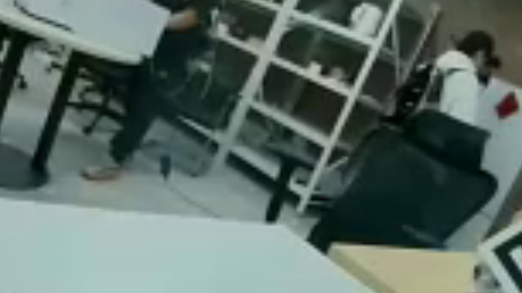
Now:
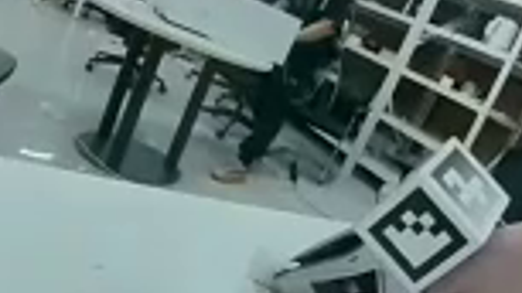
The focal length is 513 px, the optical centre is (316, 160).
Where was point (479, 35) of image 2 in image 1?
[345, 21]
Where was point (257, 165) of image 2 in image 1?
[130, 160]
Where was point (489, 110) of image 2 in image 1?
[358, 94]
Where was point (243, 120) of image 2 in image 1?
[112, 115]
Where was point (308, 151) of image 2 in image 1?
[180, 143]
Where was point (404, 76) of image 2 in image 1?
[273, 63]
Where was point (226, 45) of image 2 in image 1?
[92, 38]
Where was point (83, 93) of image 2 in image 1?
out of view
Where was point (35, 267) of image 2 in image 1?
out of view
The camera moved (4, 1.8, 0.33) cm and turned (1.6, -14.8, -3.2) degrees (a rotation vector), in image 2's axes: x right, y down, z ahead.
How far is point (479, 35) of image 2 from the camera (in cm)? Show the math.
Same point in image 1: (345, 21)
Lens distortion: too large to triangulate
Depth ~ 399.2 cm
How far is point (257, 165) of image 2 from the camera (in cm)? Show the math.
Same point in image 1: (130, 160)
Lens distortion: too large to triangulate
Depth ~ 344.6 cm
